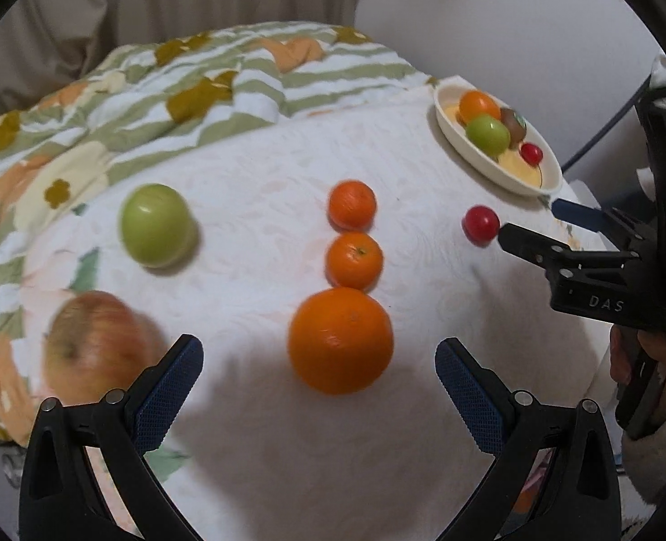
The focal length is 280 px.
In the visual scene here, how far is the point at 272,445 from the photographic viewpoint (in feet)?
0.45

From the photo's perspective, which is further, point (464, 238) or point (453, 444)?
point (464, 238)

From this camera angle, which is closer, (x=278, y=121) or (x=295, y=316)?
(x=295, y=316)

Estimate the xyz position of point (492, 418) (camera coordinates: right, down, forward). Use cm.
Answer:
(4.8, 4.4, 6.4)

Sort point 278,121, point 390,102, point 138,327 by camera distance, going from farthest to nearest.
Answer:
point 278,121
point 390,102
point 138,327

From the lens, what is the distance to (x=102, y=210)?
17.6 centimetres

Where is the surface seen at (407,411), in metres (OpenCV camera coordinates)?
(0.048, 0.090, 0.156)

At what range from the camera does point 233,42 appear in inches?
25.45

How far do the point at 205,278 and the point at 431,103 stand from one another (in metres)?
0.35

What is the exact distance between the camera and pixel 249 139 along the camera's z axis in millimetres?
230

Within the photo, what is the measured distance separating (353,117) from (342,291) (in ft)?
0.70

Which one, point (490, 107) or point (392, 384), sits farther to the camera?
point (490, 107)

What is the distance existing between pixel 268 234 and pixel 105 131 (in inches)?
24.59

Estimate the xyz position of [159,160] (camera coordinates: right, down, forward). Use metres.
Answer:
(-0.323, -0.203, 0.418)

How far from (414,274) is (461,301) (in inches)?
1.71

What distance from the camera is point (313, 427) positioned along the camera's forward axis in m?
0.14

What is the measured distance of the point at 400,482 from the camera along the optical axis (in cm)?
13.5

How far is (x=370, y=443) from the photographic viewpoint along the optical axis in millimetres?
145

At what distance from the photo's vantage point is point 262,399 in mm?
147

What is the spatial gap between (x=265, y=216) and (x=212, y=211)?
0.136ft

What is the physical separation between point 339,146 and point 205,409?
0.24 metres

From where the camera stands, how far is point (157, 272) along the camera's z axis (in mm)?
166

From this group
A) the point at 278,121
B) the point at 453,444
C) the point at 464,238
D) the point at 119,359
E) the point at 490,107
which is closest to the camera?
the point at 119,359
